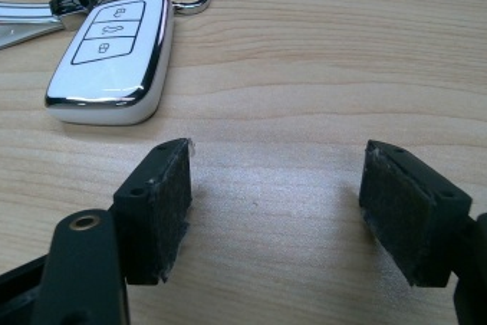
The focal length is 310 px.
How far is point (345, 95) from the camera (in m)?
0.13
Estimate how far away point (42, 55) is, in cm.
14.1
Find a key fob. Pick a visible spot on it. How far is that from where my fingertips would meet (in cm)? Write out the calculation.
Where the fingertips would meet: at (275, 170), depth ≈ 11.2 cm
Key fob: at (104, 91), depth ≈ 11.2 cm
Ahead = object depth - fingertip depth = 11.2 - 11.2 = 0.0 cm
Right of the fingertips ≈ -6.1 cm
Down from the fingertips ≈ -2.8 cm
Total distance = sqrt(ahead^2 + right^2 + down^2) = sqrt(0.0^2 + (-6.1)^2 + (-2.8)^2) = 6.7 cm
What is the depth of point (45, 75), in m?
0.14
